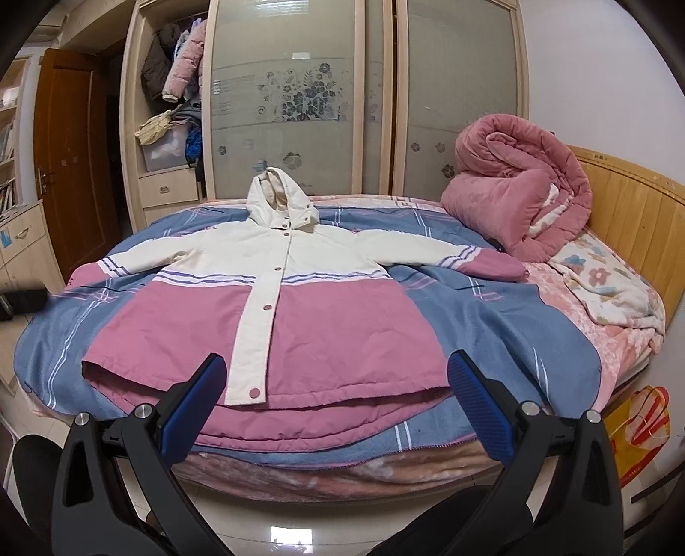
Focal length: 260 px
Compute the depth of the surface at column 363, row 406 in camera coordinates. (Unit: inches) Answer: about 11.9in
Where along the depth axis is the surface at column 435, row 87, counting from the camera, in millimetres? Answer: about 1039mm
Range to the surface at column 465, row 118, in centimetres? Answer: about 112.2cm
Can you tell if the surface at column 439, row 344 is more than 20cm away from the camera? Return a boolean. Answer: true
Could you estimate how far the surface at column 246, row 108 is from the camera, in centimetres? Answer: about 105.7cm
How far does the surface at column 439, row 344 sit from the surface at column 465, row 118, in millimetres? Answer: about 1355mm
